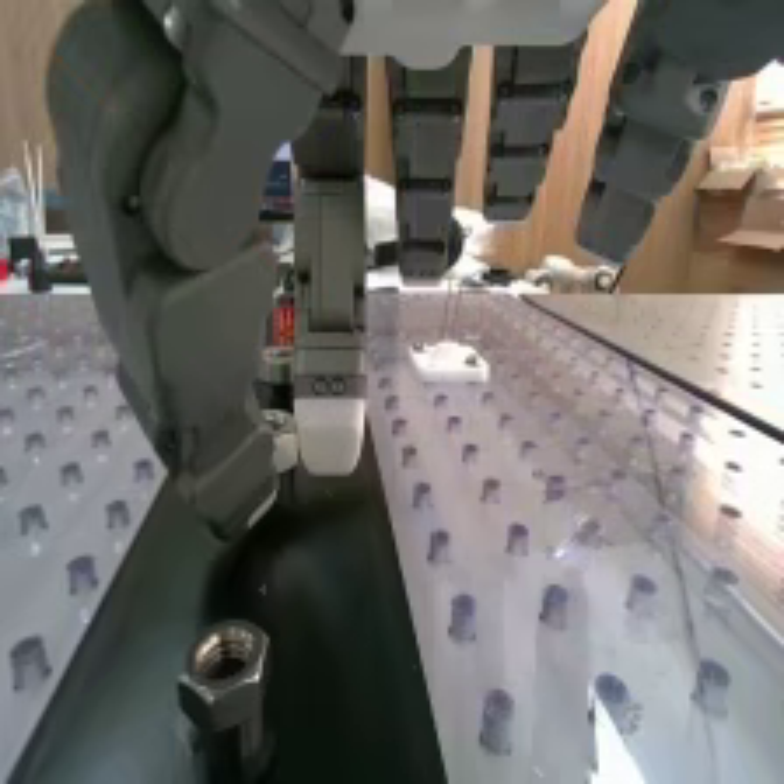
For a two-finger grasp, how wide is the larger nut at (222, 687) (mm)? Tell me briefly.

Probably around 12 mm.

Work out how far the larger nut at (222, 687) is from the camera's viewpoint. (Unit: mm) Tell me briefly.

Depth: 70 mm.

